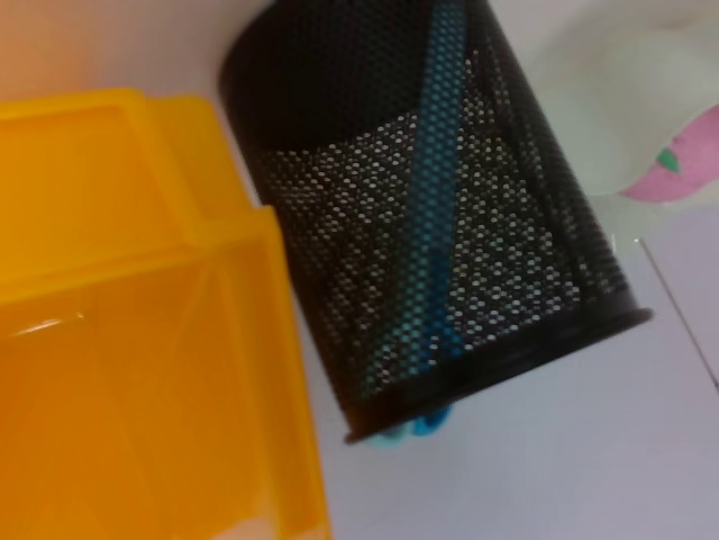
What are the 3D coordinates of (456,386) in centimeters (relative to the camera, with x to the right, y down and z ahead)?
(1.8, 2.3, 13.4)

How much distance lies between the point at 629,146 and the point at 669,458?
0.799ft

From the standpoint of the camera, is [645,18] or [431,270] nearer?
[431,270]

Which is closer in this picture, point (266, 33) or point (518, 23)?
point (266, 33)

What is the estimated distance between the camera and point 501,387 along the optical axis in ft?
1.243

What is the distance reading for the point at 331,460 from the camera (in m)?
0.334

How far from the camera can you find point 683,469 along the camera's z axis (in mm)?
396

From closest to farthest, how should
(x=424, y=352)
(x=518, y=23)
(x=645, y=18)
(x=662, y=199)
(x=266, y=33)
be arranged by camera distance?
(x=424, y=352) → (x=266, y=33) → (x=518, y=23) → (x=645, y=18) → (x=662, y=199)

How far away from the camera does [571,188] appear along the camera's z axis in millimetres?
155

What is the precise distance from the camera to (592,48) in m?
0.256

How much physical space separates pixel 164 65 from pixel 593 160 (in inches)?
5.55

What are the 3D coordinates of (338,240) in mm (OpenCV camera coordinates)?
(-6, -7, 152)

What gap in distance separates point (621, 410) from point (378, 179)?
0.306 m

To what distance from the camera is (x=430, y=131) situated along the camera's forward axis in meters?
0.147

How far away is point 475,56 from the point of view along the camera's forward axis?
0.156 meters

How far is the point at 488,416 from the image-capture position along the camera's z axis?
36.9cm

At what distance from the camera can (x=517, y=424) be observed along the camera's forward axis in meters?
0.373

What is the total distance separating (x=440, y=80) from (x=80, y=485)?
226 millimetres

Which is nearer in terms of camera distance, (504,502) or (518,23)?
(518,23)

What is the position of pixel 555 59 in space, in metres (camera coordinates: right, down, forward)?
(0.069, -0.078, 0.253)

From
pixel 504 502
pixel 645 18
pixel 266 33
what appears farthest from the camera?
pixel 504 502

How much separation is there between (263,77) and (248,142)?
0.019 meters
